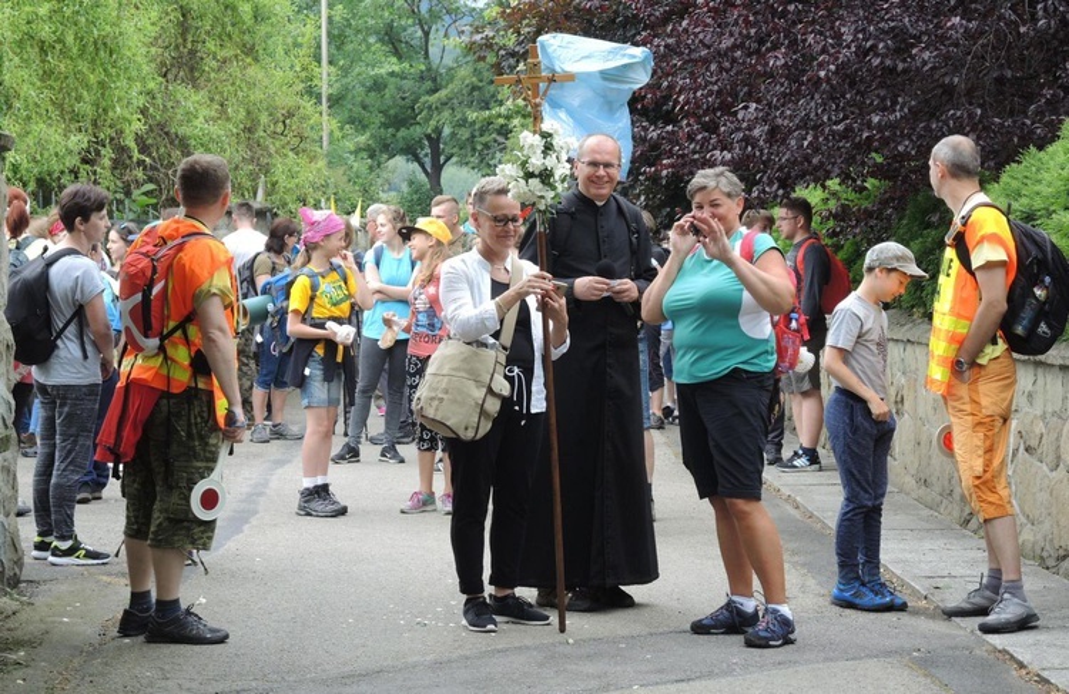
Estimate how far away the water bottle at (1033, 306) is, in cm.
707.8
